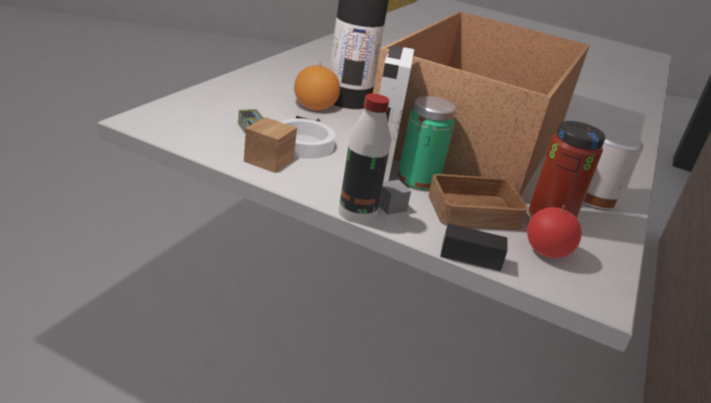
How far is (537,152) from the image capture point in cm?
96.5

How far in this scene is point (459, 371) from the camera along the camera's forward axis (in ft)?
4.89

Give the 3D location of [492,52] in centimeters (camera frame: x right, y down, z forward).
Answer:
(27.4, -29.8, 123.7)

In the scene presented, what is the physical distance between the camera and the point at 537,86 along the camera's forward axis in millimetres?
1223

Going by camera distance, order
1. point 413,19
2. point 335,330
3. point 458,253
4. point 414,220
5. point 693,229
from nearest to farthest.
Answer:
1. point 458,253
2. point 414,220
3. point 335,330
4. point 693,229
5. point 413,19

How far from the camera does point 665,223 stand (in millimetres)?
2313

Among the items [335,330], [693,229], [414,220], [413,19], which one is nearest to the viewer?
[414,220]

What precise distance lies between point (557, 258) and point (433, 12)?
1347 millimetres

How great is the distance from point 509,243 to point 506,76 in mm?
523

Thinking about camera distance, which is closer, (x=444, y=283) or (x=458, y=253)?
(x=458, y=253)

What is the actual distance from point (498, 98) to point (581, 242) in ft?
0.76

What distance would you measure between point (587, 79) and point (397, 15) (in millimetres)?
599

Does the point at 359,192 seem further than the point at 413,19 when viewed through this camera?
No

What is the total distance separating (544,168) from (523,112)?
3.35 inches

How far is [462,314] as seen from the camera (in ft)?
5.50

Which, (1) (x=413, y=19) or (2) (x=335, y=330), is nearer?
(2) (x=335, y=330)

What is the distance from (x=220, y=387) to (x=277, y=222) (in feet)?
2.24

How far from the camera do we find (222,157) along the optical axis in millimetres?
921

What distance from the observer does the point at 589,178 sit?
84.0cm

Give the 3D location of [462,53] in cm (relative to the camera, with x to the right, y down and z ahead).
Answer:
(21.9, -30.3, 126.5)

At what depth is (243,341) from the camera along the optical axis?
1.47m

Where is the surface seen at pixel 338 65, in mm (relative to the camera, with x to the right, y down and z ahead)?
(-31, -247, 1129)

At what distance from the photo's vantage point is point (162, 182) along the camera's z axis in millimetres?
2032
